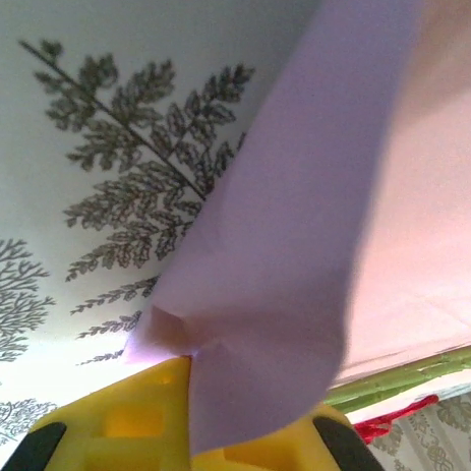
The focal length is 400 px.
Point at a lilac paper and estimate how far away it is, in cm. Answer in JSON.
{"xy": [250, 295], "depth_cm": 7.0}
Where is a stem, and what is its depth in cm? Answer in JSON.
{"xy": [26, 46], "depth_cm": 3.4}
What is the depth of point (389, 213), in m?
0.073
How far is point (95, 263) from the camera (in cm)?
6.5
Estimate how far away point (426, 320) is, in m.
0.148
